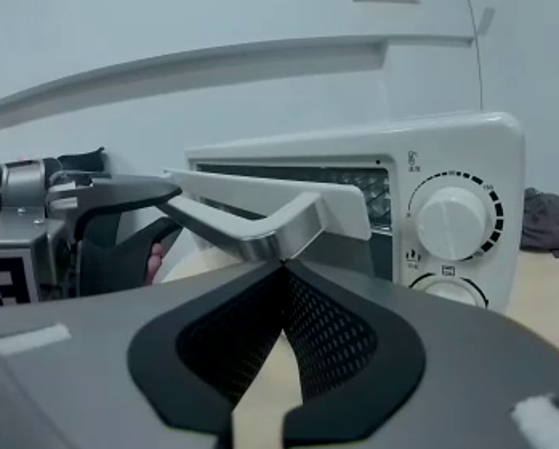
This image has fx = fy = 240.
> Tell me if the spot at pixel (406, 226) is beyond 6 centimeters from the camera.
yes
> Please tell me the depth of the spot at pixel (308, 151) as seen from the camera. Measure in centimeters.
17.9 centimeters or so.
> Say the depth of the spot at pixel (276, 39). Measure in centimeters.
It's 88.8 centimeters away.
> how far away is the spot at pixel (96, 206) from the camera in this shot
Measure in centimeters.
I'd estimate 15.6 centimeters.
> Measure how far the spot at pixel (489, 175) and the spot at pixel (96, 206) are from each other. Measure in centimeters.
Roughly 24.3 centimeters.
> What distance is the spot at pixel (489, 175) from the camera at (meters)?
Approximately 0.096 meters.
